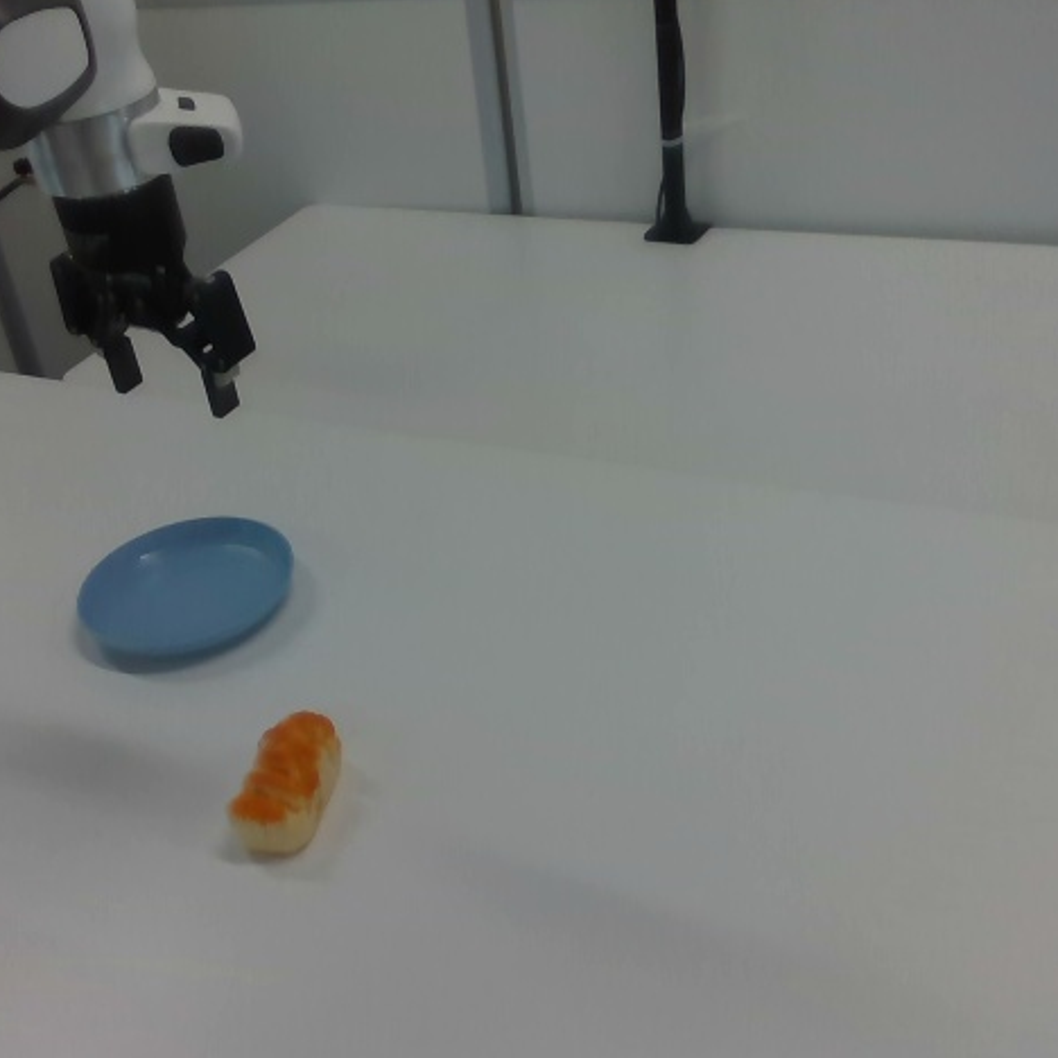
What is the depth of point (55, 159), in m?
0.826
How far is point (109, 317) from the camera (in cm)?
93.1
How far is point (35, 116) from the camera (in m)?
0.744
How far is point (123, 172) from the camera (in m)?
0.834
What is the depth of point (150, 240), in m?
0.869
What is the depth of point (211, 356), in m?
0.913
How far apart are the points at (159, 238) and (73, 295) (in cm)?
10.8
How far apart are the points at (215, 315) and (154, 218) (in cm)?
7.1
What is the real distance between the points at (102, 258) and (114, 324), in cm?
8.3
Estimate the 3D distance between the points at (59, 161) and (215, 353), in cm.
15.3
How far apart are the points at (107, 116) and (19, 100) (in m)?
0.087
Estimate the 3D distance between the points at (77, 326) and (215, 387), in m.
0.118
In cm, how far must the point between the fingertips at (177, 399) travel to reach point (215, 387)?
5.5
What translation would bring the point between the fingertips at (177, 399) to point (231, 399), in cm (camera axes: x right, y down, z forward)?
4.4, 0.3, -3.4
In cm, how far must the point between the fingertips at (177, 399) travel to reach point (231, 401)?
5.7
